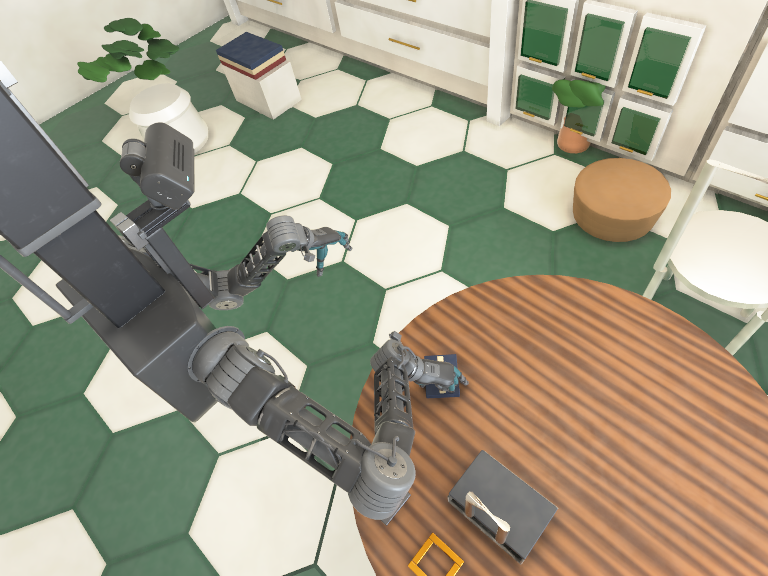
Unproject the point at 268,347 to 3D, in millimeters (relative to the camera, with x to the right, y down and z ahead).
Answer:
(-560, 288, 2345)

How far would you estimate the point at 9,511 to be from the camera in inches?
80.42

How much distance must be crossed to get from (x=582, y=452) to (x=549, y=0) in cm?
217.4

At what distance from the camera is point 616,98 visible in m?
2.49

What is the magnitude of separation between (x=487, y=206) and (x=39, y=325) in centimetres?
253.3

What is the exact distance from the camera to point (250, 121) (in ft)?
11.45

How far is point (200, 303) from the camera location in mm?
1056

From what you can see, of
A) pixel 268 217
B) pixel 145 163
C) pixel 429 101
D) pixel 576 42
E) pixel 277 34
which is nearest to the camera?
pixel 145 163

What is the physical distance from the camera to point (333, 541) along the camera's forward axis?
1.81 meters

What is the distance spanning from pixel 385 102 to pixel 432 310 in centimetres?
237.3

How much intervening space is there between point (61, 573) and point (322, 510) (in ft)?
3.40

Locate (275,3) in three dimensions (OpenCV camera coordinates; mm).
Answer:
(-864, -2265, 3851)

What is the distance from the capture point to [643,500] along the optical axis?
3.590 ft

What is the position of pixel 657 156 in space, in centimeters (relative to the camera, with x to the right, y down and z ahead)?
(144.2, -69.3, 255.1)

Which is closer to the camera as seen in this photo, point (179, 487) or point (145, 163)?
point (145, 163)

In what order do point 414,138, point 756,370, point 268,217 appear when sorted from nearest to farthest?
point 756,370, point 268,217, point 414,138

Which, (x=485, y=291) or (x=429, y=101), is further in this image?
(x=429, y=101)

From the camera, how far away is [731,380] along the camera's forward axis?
48.18 inches

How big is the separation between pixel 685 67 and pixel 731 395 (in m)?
1.63

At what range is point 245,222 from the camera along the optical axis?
2.88 meters

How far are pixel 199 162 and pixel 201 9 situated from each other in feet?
6.66

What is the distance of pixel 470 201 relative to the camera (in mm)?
2730

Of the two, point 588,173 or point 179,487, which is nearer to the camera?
point 179,487
